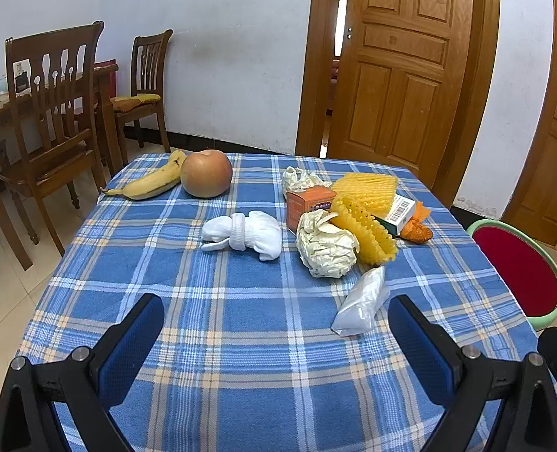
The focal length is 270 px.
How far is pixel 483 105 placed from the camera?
935 mm

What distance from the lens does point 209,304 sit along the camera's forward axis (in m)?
0.227

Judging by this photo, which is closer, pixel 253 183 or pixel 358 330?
pixel 358 330

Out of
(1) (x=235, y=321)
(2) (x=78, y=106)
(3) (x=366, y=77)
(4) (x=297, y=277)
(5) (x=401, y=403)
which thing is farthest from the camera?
(3) (x=366, y=77)

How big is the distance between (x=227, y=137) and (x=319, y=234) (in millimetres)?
1614

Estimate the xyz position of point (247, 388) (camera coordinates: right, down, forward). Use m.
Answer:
(-0.022, 0.119, 0.168)

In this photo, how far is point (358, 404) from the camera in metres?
0.161

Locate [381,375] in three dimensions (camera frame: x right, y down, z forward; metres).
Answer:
(0.083, 0.121, 0.180)

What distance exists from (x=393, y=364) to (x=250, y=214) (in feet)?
0.668

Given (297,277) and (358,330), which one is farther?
(297,277)

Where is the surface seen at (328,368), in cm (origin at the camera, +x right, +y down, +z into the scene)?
(3.9, 11.2, 18.6)

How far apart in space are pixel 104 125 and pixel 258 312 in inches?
51.95

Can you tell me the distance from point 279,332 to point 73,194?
1525 millimetres

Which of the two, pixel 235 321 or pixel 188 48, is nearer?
pixel 235 321

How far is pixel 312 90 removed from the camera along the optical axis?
1305mm

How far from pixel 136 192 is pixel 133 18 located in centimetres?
203.7

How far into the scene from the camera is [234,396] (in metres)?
0.162

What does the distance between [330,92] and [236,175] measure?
4.999 feet

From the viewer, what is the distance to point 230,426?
0.470 ft

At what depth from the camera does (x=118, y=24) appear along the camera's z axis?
1.379 metres

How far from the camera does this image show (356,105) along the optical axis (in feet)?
5.113

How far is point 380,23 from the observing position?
117.5 centimetres

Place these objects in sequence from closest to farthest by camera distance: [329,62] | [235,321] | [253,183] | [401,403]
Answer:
1. [401,403]
2. [235,321]
3. [253,183]
4. [329,62]
